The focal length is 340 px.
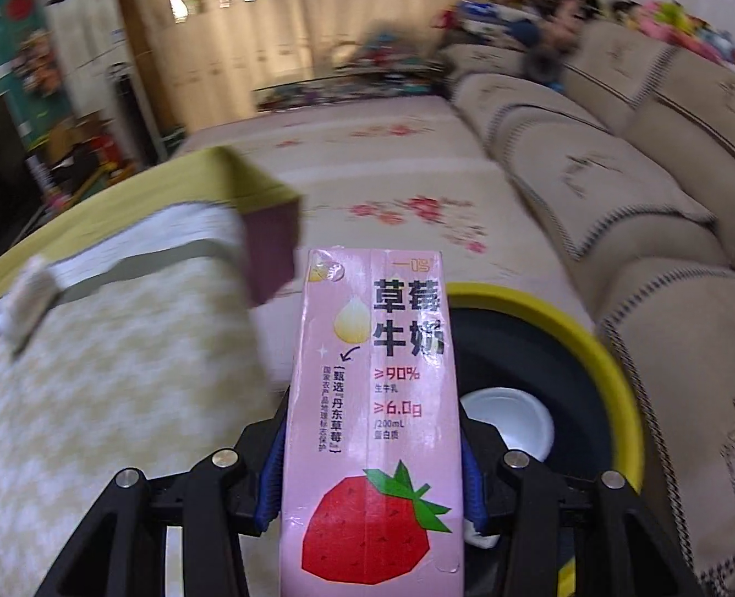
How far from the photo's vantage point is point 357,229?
41.94 inches

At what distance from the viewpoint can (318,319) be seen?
10.6 centimetres

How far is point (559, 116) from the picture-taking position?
3.393ft

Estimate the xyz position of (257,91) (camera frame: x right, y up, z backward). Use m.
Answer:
(-0.832, 1.584, -2.128)

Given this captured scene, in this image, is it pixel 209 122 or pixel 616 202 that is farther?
pixel 209 122

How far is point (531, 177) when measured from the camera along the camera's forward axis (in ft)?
3.13

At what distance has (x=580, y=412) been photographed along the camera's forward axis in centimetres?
21.5

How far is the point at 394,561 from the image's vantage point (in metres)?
0.07

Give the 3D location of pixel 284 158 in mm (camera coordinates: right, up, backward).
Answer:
(-398, 671, -1491)

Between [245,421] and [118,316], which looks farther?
[118,316]

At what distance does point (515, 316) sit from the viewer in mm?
243

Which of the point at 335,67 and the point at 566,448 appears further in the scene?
the point at 335,67

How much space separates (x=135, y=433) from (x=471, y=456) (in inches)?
6.76

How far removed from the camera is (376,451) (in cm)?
8.3

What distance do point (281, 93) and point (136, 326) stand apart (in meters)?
2.48

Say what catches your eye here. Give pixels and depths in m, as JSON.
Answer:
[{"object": "bin", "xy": [609, 368], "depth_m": 0.192}, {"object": "carton", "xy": [372, 423], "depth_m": 0.088}]

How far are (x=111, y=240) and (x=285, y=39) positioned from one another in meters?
2.65

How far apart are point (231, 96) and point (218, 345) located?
280.9 centimetres
